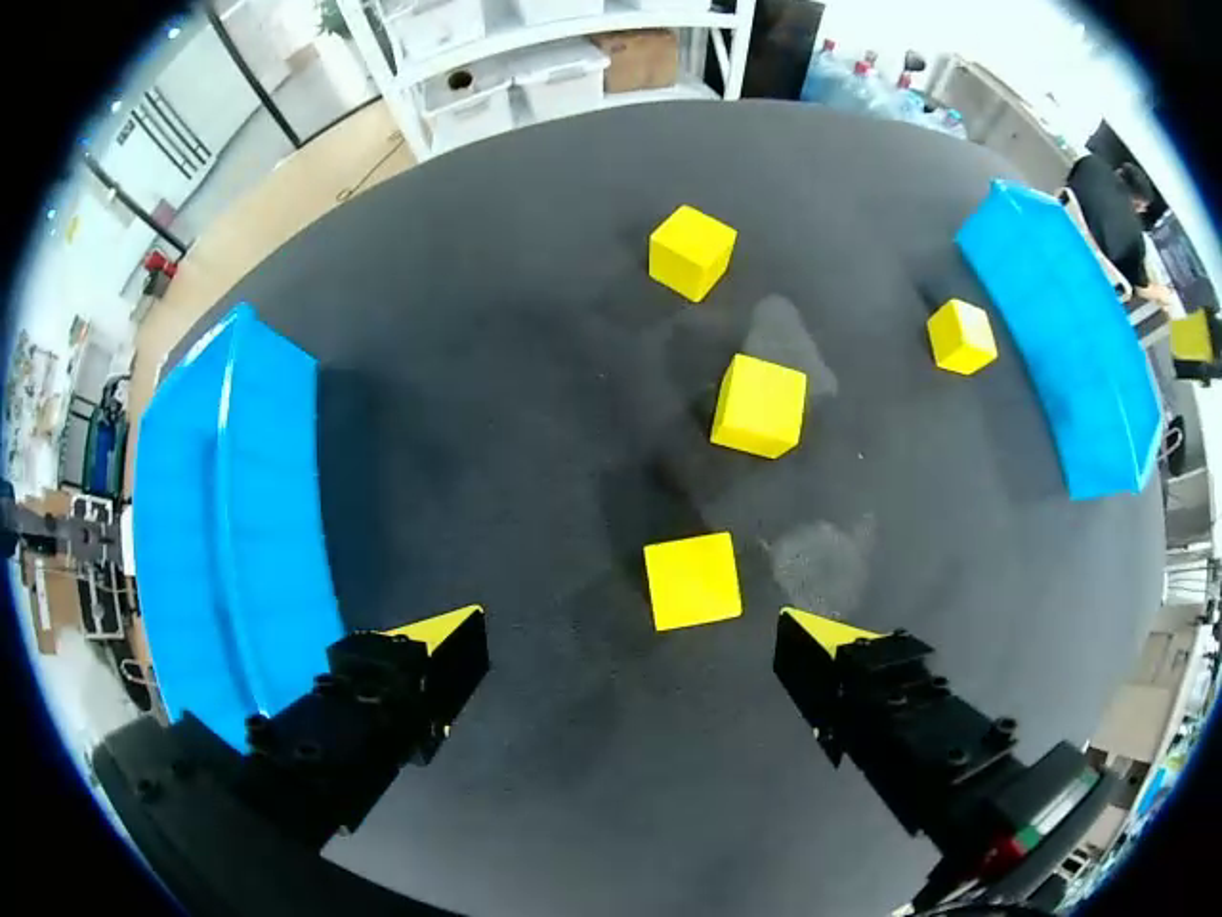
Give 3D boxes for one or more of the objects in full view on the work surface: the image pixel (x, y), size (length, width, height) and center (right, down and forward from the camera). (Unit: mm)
yellow cube: [760, 407]; [34, 34, 29]; [58, -18, 156] mm
yellow cube: [692, 251]; [33, 33, 30]; [38, -97, 174] mm

